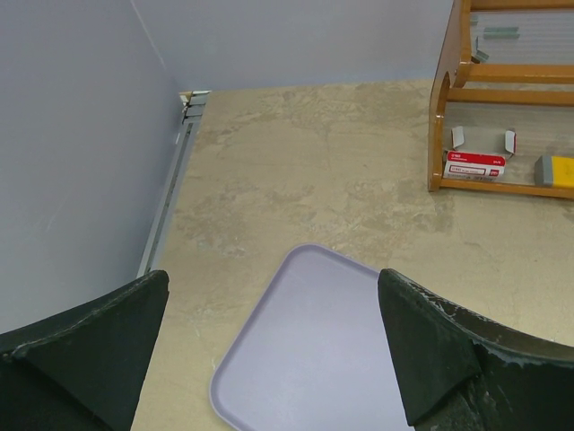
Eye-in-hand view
Prompt: Compared to the point at x=426, y=304, how much farther from the lens is the point at x=351, y=83?
Response: 50.6 centimeters

Prompt: Find the distance between the point at x=301, y=35 and the camera.
Response: 55.3 centimeters

Prompt: From this vantage point, how far off is the point at x=332, y=13?
Response: 52.0 centimeters

Prompt: From the camera's point of view, which is nearer: the point at x=207, y=170 or the point at x=386, y=229?
Response: The point at x=386, y=229

Prompt: how about the point at x=291, y=135, is it farther than 20 centimeters from the camera
True or false?
Response: True

Prompt: How distant is the point at x=351, y=83 from the point at x=426, y=304?
Response: 57.2 centimeters

Prompt: How far is the point at x=301, y=35 to the point at x=386, y=229?
Response: 33.9 centimeters

